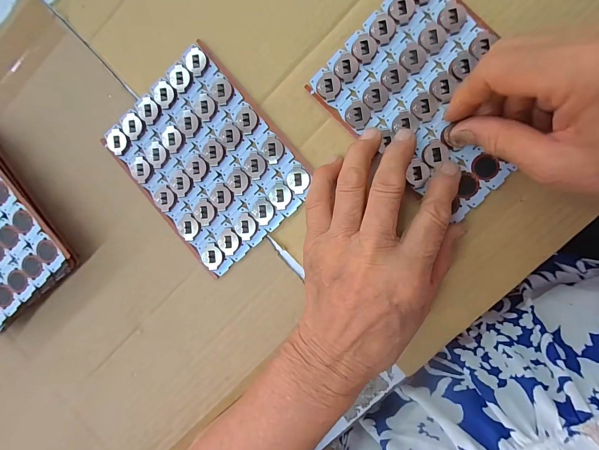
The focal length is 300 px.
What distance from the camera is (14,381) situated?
29.0 centimetres

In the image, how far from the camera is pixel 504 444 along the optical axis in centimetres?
17.3

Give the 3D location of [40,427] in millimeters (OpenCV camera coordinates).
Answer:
(-231, 181, 283)

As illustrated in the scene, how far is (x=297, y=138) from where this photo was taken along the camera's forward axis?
23.0cm

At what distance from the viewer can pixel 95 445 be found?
276 millimetres

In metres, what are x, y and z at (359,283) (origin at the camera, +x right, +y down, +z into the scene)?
(0.034, 0.034, 0.174)

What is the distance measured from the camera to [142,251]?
25.9cm

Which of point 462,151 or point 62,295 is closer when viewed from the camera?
point 462,151

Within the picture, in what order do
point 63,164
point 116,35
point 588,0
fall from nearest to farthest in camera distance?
1. point 588,0
2. point 116,35
3. point 63,164

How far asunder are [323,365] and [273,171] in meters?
0.139

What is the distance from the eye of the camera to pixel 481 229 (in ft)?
0.702

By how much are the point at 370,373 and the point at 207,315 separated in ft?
0.444

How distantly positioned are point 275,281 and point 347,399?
0.096m

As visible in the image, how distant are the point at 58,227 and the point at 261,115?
7.37 inches

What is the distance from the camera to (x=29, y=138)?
280 millimetres

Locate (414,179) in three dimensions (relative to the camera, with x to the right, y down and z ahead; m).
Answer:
(0.083, -0.033, 0.214)

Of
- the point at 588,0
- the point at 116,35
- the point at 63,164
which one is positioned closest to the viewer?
the point at 588,0

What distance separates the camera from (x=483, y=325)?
24.2 centimetres

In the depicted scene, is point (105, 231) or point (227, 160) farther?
point (105, 231)

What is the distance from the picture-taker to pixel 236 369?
0.249 meters

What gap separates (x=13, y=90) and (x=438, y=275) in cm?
39.1

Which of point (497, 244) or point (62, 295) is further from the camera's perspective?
point (62, 295)

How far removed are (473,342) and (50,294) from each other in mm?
353
